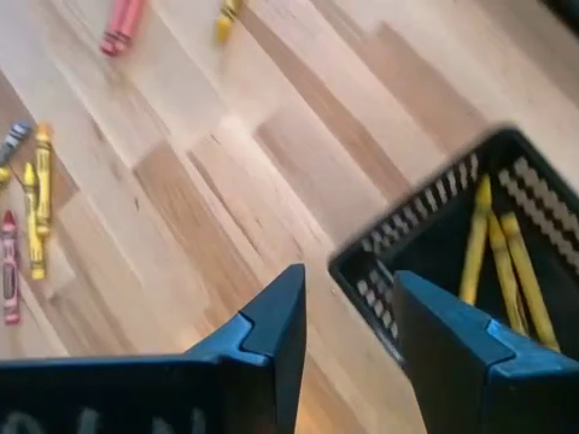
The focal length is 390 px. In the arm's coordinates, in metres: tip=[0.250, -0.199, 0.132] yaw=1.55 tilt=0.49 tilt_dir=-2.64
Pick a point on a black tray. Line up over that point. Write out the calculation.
Black tray: pixel (399, 246)
Spot straight below the gripper: (398, 260)
Offset right in the picture ≈ 0.001 m
Offset up in the picture ≈ 0.009 m
Picture right, in the arm's axes = (cos(yaw), sin(yaw)) = (cos(1.55), sin(1.55)) = (0.021, 1.000)
Picture up, in the arm's axes = (-sin(yaw), cos(yaw)) = (-1.000, 0.021)
Move = offset right · picture right + offset up · picture up = 0.001 · (0.021, 1.000) + 0.009 · (-1.000, 0.021) = (-0.009, 0.001) m
Target = tip + move = (0.250, -0.199) + (-0.009, 0.001) = (0.241, -0.198) m
Length of the move = √((-0.009)² + 0.001²) = 0.009 m
Lined up before moving (within 0.02 m)? 0.009 < 0.02, so yes
